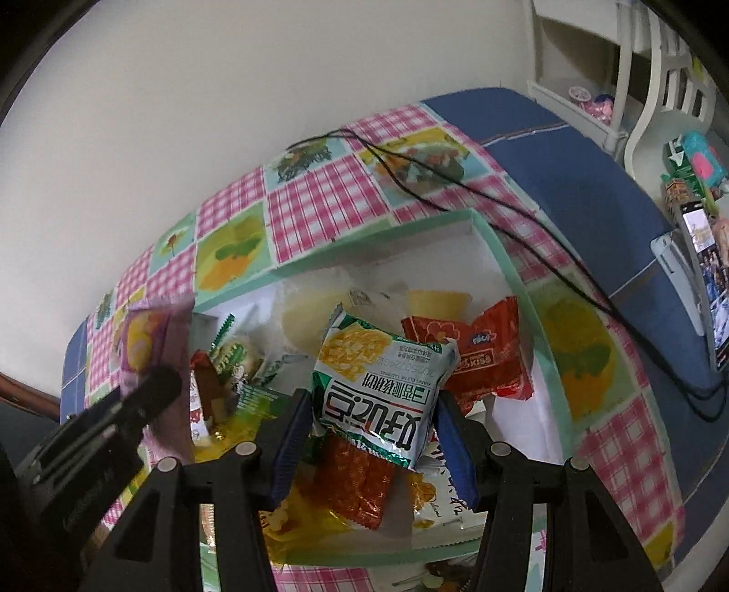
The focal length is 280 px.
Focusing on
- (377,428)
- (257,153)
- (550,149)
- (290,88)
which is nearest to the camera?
(377,428)

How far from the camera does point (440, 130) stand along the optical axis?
0.948 feet

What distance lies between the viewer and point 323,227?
271 millimetres

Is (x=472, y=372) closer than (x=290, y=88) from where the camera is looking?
Yes

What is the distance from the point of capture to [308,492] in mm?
163

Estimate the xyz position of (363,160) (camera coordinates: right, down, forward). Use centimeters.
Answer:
(-0.7, -19.2, 29.5)

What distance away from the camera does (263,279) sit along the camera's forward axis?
0.783 feet

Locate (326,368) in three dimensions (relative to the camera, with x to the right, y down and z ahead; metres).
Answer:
(-0.019, 0.021, 0.124)

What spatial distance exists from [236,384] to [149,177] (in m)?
0.381

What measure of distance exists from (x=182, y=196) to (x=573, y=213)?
535 millimetres

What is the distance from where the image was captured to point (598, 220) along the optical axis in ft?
0.644

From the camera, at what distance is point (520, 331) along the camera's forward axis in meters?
0.168

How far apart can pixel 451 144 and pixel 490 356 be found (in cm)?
26.6

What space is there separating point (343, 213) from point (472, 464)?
257mm

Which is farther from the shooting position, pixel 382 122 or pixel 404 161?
pixel 382 122

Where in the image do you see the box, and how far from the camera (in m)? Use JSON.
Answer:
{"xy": [548, 380], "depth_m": 0.148}

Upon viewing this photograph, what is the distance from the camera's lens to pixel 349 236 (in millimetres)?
259

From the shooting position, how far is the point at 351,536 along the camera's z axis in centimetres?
15.7
